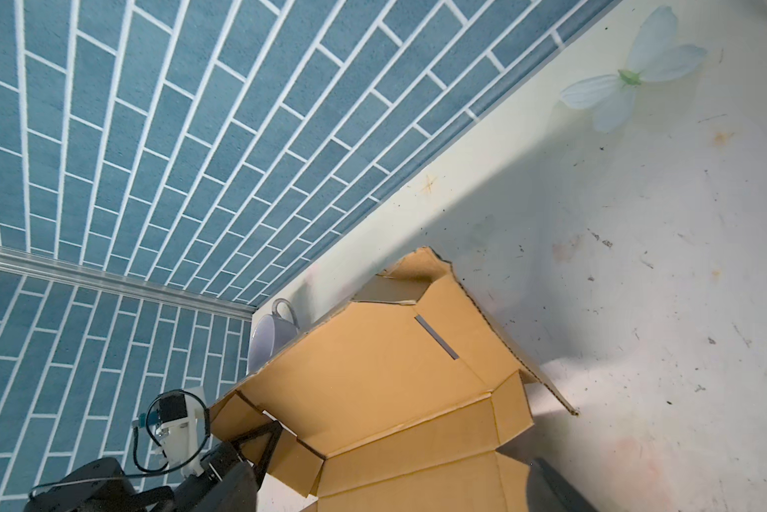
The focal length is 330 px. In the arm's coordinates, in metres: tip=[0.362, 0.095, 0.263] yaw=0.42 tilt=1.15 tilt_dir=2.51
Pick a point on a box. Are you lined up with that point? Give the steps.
Box: pixel (395, 394)
Where the gripper would land if it went straight down: (641, 464)
Error right in the picture ≈ -0.163 m
Error up in the picture ≈ 0.054 m
Picture right, in the arm's axes = (cos(yaw), sin(yaw)) = (cos(0.42), sin(0.42)) = (0.913, 0.408)
Picture up, in the arm's axes = (-sin(yaw), cos(yaw)) = (-0.408, 0.913)
Move = error right × picture right + error up × picture up = -0.163 × (0.913, 0.408) + 0.054 × (-0.408, 0.913) = (-0.171, -0.017) m
Target = tip + move = (0.362, 0.095) + (-0.171, -0.017) = (0.191, 0.078) m
Distance to move = √((-0.171)² + (-0.017)²) = 0.172 m
Lined up (within 0.02 m)? 0.172 ≥ 0.02, so no
